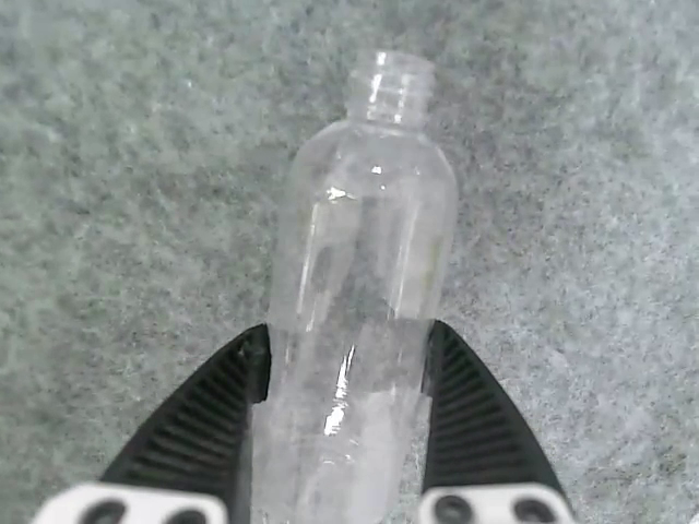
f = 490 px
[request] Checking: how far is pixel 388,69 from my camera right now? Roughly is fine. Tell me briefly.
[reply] The distance from the camera to pixel 388,69 is 13 cm.
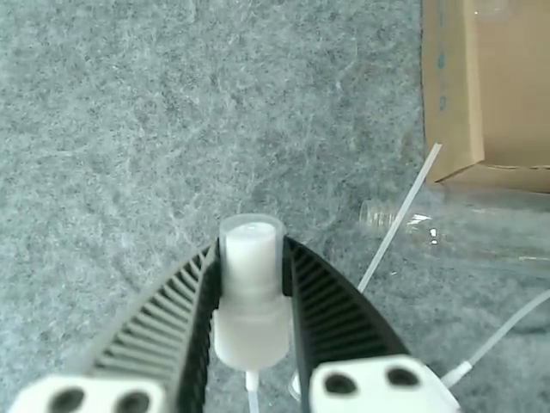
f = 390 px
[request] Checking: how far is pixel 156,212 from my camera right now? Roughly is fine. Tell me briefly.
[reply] The distance from the camera to pixel 156,212 is 25 cm.
